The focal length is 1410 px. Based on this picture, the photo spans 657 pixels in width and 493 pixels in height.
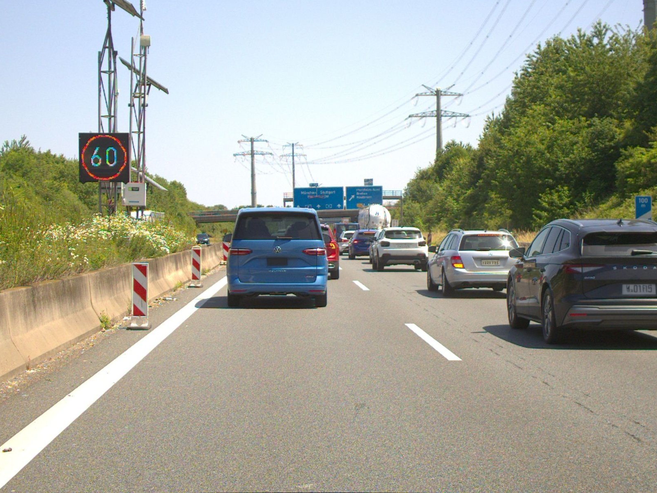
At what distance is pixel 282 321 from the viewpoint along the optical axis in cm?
2232

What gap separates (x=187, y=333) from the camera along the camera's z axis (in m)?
20.0

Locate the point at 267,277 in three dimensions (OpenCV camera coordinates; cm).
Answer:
(-111, 55, 2571)

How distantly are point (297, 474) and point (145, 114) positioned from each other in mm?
28873

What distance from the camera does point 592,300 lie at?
17015mm

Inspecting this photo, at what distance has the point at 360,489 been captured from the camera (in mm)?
8186

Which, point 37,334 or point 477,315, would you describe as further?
point 477,315

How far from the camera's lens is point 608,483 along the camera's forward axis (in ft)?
27.7

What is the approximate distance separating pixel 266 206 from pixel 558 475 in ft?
59.5

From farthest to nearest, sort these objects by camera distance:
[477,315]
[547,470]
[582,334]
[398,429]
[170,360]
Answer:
[477,315] → [582,334] → [170,360] → [398,429] → [547,470]

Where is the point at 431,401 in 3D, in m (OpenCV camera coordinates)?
(0.89, 1.34, 12.25)

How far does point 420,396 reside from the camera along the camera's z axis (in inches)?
492

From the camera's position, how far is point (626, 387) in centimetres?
1339

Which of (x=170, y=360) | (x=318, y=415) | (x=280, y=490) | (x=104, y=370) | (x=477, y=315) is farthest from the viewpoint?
(x=477, y=315)

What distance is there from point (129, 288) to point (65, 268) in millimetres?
5416

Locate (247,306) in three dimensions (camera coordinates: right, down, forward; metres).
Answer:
(-1.50, 1.11, 26.15)

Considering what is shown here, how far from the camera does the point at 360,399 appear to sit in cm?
1242

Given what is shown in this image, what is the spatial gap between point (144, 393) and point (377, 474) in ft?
14.4

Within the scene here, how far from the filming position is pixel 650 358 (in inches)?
644

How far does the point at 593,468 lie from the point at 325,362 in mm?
7002

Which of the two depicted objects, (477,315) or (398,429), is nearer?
(398,429)

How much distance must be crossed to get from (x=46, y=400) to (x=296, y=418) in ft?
7.94

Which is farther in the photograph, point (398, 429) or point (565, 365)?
point (565, 365)
